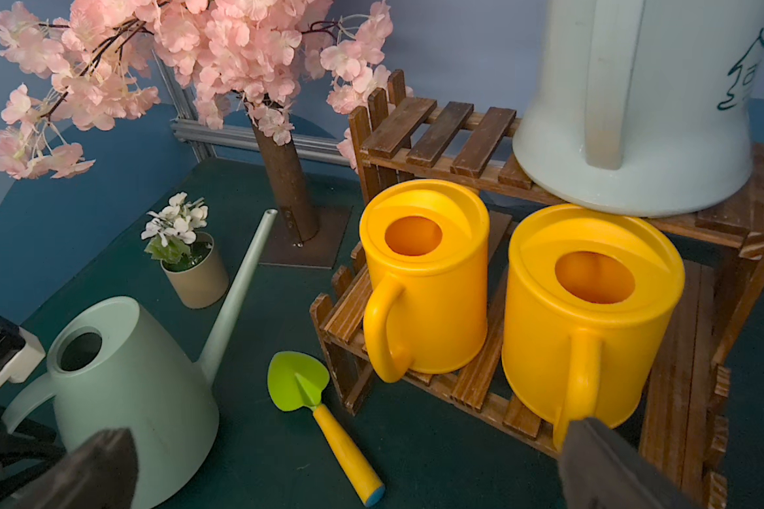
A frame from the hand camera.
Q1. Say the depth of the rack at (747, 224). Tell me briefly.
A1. Roughly 0.264 meters from the viewpoint.

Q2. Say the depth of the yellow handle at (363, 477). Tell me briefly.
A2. Roughly 0.437 meters from the viewpoint.

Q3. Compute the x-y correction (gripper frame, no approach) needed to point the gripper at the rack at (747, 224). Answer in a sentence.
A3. The gripper should go 0.251 meters to the right and 0.037 meters down.

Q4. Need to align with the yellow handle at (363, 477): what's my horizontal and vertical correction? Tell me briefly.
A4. That's 0.035 meters to the right and 0.328 meters down.

